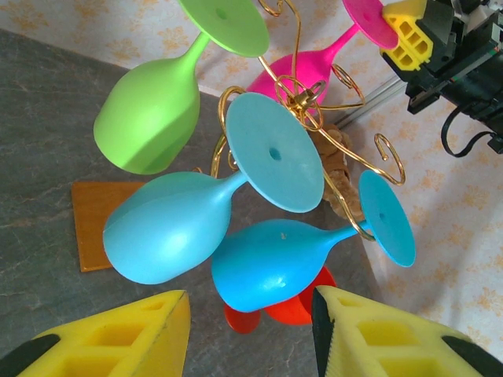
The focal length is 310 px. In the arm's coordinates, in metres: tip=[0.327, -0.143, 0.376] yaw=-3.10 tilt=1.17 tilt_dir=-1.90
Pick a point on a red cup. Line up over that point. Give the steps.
Red cup: pixel (294, 310)
Spot straight below the gripper: (37, 367)
Offset right in the image ≈ 0.241 m
Offset up in the image ≈ 0.064 m
Image right, in the arm's axes = (cos(yaw), sin(yaw)) = (cos(-3.10), sin(-3.10)) = (-0.999, -0.042)
Image up, in the arm's axes = (-sin(yaw), cos(yaw)) = (0.042, -0.999)
Move = offset right * image right + offset up * image up = 0.241 * (-0.999, -0.042) + 0.064 * (0.042, -0.999) = (-0.238, -0.074) m
Target = tip + move = (0.327, -0.143) + (-0.238, -0.074) = (0.089, -0.217) m
Distance to move = sqrt((-0.238)^2 + (-0.074)^2) = 0.249 m
Lined up to begin with (within 0.02 m)? 0.249 >= 0.02, so no
